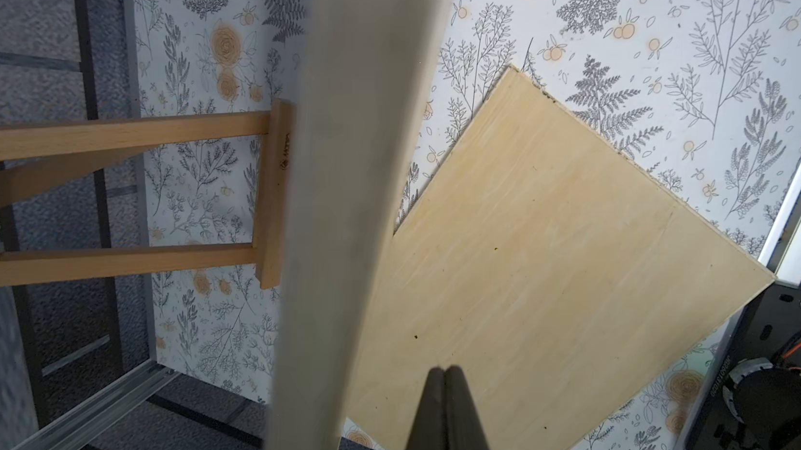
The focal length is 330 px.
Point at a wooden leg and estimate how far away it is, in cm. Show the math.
Pixel: (277, 142)
Opposite edges: (264, 289), (279, 100)
Size in the image = sqrt((279 - 264)^2 + (289 - 100)^2) = 190 px
Actual size ≈ 19.2 cm
Distance = focal length * actual size / size in the image = 330 * 19.2 / 190 = 33.3 cm
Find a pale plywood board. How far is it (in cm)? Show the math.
Pixel: (557, 277)
Opposite edges: (404, 221), (627, 399)
Size in the image = sqrt((627 - 404)^2 + (399 - 221)^2) = 285 px
Actual size ≈ 29.2 cm
Distance = focal length * actual size / size in the image = 330 * 29.2 / 285 = 33.8 cm
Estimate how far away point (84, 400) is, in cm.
46.5
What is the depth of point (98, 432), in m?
0.46
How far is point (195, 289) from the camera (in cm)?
45.9
